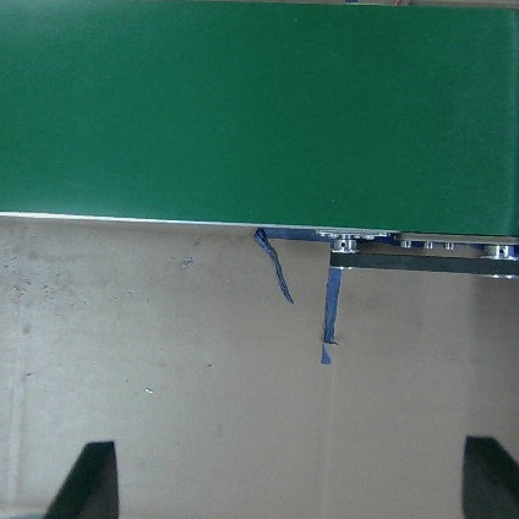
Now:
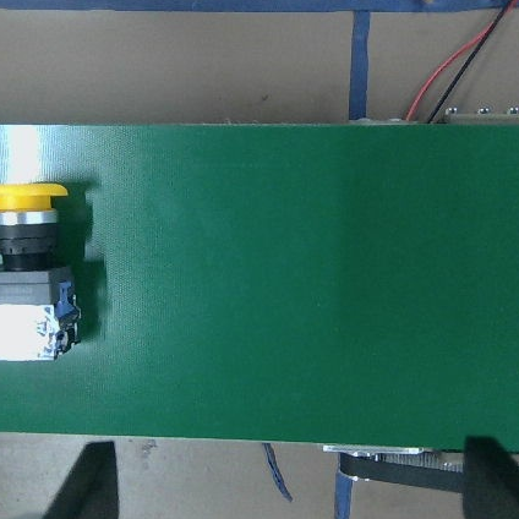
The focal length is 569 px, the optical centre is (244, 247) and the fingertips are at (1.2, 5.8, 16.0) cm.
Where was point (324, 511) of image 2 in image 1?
[317, 312]
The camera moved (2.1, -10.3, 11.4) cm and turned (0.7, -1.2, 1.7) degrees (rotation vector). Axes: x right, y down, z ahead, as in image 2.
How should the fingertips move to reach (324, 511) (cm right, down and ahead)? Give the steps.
Match in image 1: (317, 312)
Lens distortion: small
Without the rotation = (317, 312) rotated by (-0.7, 1.2, -1.7) degrees = (331, 317)
Parallax in y = 317 − 511 = -194 px
Pixels from centre = 317 − 247 = 70 px
Depth = (focal length × move down − pixels from centre × move ahead) ÷ parallax = (569 × (-10.3) − 70 × 11.4) ÷ (-194) = (-5860.7 − 798) ÷ (-194) = -6658.7 ÷ (-194) = 34.3 cm
Right of the camera = (x − centre x) × depth ÷ focal length = (324 − 244) × 34.3 ÷ 569 = 4.8 cm
Down from the camera = (y − centre y) × depth ÷ focal length = (511 − 247) × 34.3 ÷ 569 = 15.9 cm
Offset = (right, down, depth) − fingertips = (4.8, 15.9, 34.3) − (1.2, 5.8, 16.0) = (3.6, 10.1, 18.3) cm
Is that point where the fingertips would close? no
